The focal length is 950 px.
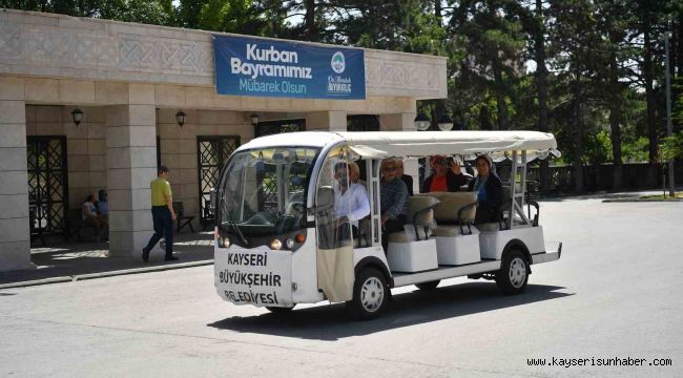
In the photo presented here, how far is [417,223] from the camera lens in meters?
12.4

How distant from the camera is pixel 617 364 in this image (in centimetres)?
833

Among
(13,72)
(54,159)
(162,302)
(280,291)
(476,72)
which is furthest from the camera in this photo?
(476,72)

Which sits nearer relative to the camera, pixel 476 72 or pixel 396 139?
pixel 396 139

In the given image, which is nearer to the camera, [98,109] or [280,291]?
[280,291]

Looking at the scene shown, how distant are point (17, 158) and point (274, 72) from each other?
21.7ft

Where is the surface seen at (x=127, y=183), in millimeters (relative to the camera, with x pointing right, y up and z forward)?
(-4587, 124, 20438)

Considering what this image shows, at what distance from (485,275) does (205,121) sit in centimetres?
1645

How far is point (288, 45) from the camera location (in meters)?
22.7

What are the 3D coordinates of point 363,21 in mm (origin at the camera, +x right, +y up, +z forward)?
(986, 7675, 43625)

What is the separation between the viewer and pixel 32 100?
18703 millimetres

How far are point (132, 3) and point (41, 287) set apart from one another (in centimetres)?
3109

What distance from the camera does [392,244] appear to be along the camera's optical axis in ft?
39.6

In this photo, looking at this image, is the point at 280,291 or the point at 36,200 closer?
the point at 280,291

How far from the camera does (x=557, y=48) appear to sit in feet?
171

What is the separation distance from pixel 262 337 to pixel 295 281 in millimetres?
743

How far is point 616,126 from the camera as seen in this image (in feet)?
184

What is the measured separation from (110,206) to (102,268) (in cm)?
259

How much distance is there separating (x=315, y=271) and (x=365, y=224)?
1031 mm

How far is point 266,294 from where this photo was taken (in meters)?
10.9

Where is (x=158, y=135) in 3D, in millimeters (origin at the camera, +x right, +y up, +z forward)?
(-5272, 1526, 27391)

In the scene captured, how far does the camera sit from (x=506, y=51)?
48156mm

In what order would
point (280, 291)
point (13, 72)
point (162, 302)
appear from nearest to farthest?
1. point (280, 291)
2. point (162, 302)
3. point (13, 72)
